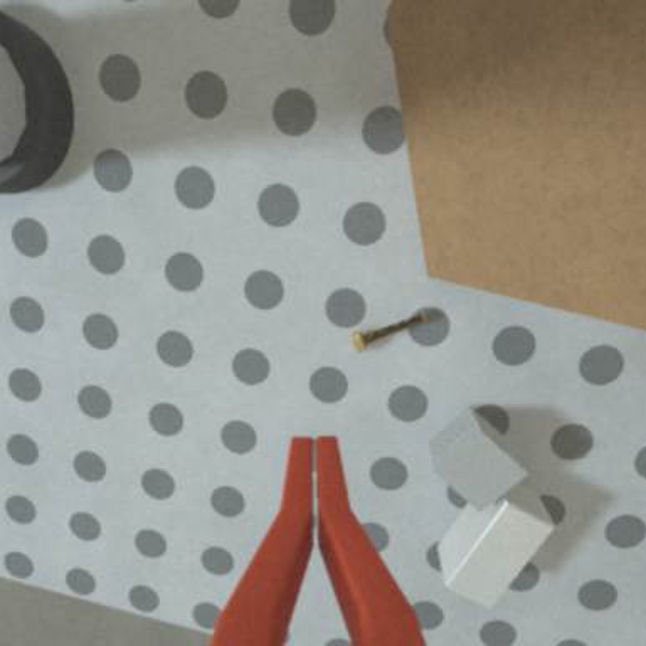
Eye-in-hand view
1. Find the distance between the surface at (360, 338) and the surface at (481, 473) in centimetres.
Approximately 9.0 cm
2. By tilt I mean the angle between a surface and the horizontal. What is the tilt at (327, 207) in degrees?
Approximately 0°
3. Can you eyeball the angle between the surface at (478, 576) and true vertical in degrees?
Approximately 90°
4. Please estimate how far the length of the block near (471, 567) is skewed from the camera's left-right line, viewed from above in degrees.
Approximately 63°
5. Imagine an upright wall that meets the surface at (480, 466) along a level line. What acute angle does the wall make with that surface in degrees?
Approximately 90°
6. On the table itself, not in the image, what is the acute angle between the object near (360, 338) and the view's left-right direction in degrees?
Approximately 24°
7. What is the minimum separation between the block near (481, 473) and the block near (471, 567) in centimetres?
Approximately 0.5 cm
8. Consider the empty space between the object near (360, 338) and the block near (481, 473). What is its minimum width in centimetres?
Approximately 5.5 cm
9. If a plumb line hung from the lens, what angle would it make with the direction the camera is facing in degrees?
Approximately 15°
